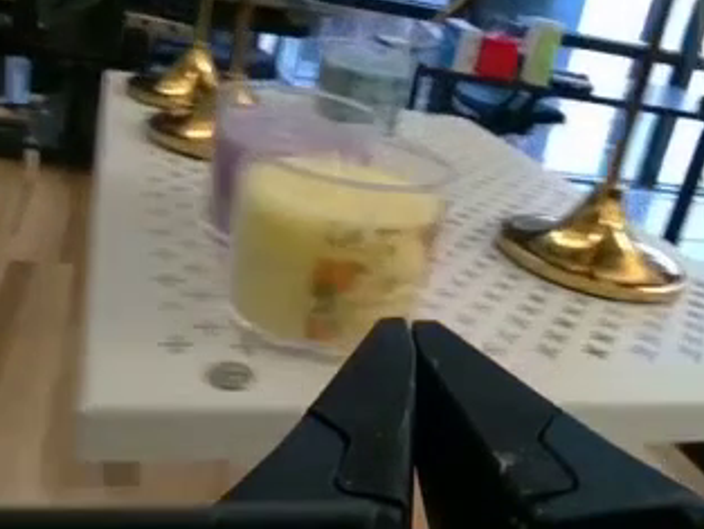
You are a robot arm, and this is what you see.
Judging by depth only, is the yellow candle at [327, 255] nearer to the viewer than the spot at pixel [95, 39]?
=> yes
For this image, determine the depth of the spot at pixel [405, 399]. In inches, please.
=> 3.1 in
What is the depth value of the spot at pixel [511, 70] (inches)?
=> 96.2 in
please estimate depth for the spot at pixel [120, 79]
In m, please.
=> 0.394 m
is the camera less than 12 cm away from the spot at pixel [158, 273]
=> no
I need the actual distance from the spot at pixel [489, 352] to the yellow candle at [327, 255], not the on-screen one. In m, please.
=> 0.056 m
